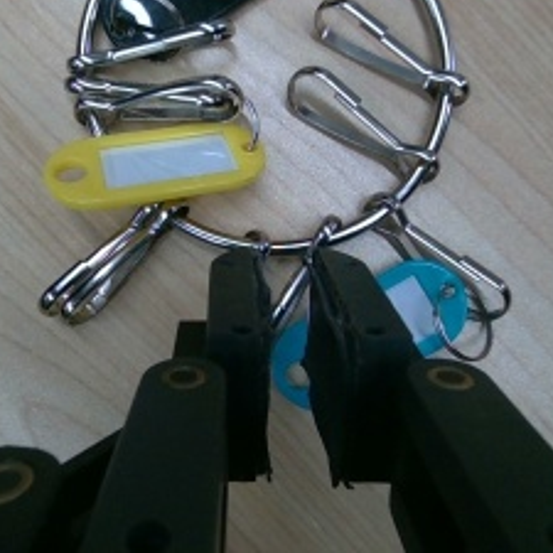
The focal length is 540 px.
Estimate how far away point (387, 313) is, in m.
0.080
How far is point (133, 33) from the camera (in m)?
0.125
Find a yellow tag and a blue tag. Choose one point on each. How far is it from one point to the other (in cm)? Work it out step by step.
Yellow tag: pixel (185, 160), depth ≈ 11.6 cm
Blue tag: pixel (421, 286), depth ≈ 12.1 cm
Difference across the image ≈ 6.0 cm
Depth difference = 12.1 − 11.6 = 0.5 cm
Straight-line distance = √(difference across the image² + depth difference²) = √(6.0² + 0.5²) = 6.0 cm
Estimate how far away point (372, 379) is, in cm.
7.4
